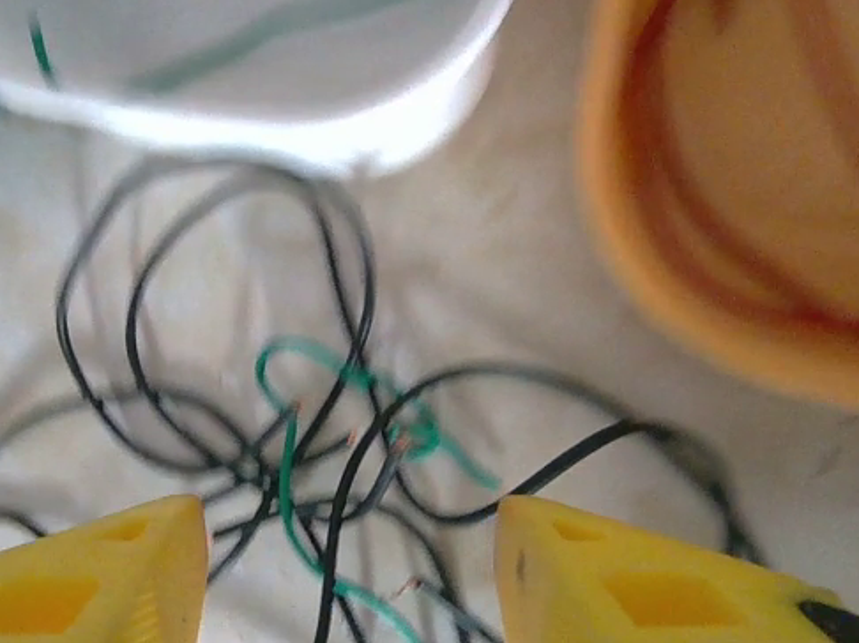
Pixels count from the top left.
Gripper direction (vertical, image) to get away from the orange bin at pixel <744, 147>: down.
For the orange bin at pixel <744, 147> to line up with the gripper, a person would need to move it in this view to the left.
